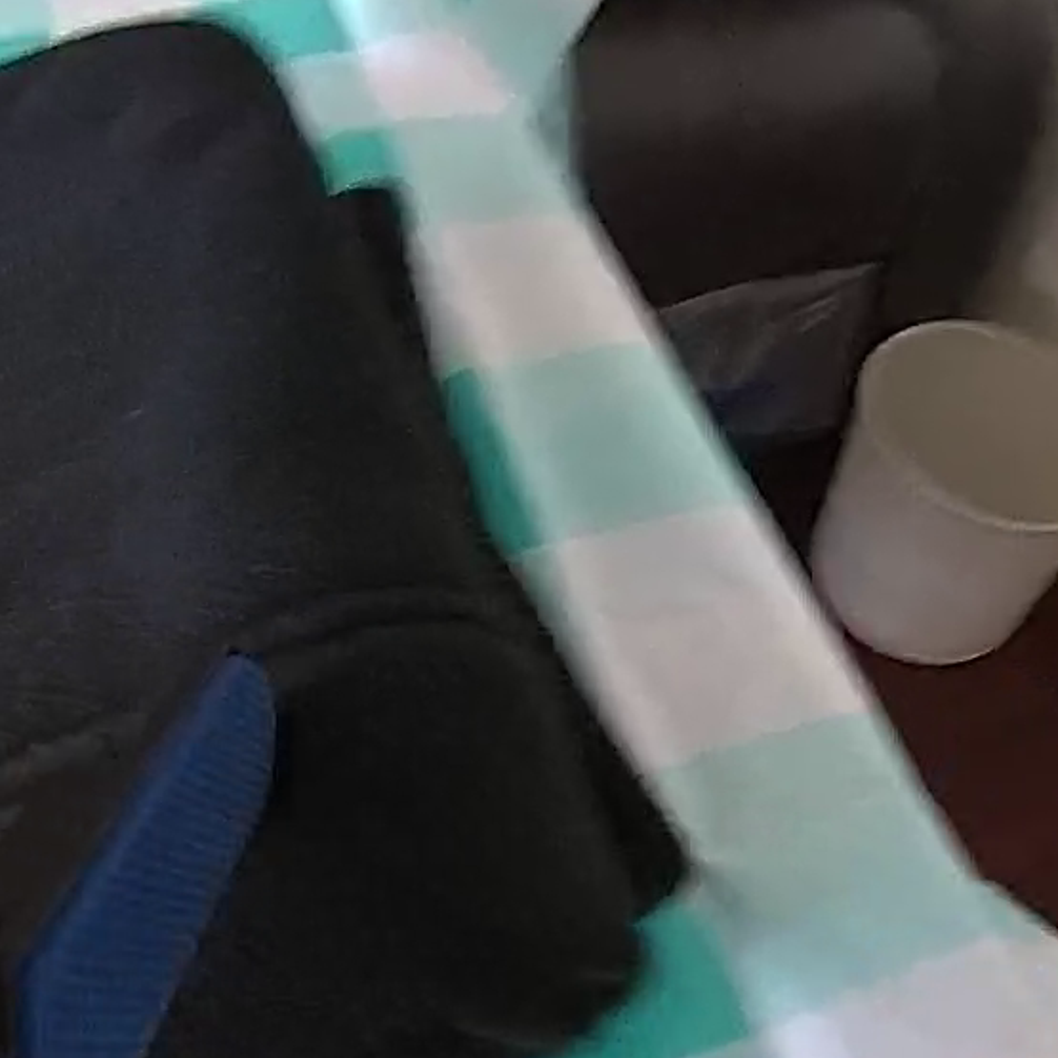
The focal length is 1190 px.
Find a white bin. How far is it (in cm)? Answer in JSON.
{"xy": [950, 538], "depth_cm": 93.2}
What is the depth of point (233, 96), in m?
0.248
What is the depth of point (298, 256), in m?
0.210
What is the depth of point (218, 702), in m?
0.104
